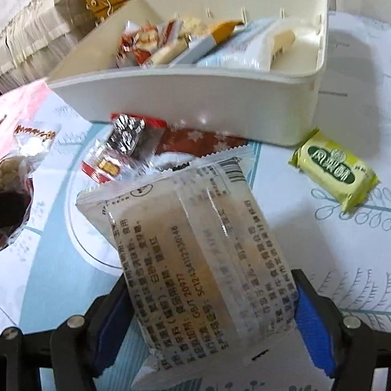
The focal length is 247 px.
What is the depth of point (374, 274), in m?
0.153
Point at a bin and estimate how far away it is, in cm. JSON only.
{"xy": [192, 102], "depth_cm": 19.1}
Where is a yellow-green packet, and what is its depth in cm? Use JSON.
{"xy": [334, 167], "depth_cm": 17.5}
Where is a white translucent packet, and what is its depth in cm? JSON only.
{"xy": [196, 251], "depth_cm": 9.7}
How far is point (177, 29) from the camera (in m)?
0.276
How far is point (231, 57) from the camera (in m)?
0.213
